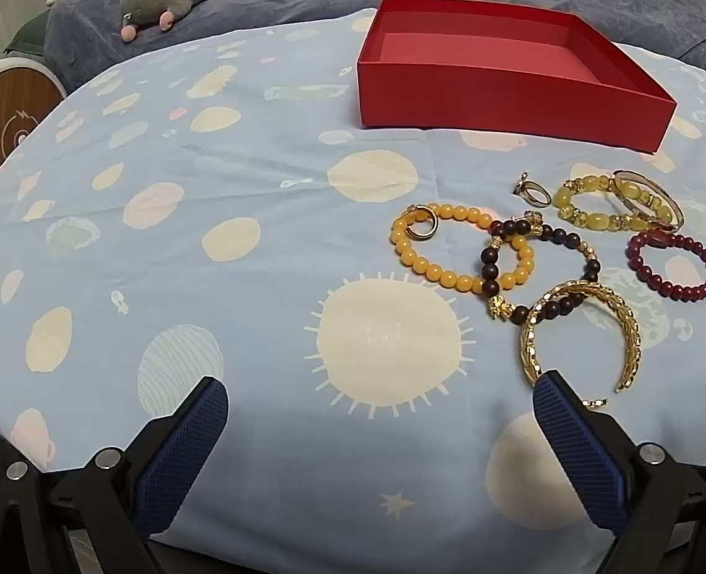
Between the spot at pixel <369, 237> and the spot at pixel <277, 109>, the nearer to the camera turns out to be the spot at pixel <369, 237>.
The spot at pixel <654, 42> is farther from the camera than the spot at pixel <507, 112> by 41.4 centimetres.
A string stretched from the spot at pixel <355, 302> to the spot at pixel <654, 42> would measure 117.3 centimetres.
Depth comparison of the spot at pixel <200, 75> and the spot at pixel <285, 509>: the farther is the spot at pixel <200, 75>.
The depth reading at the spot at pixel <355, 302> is 16.9 centimetres.
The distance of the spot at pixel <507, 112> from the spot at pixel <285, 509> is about 25.9 centimetres.
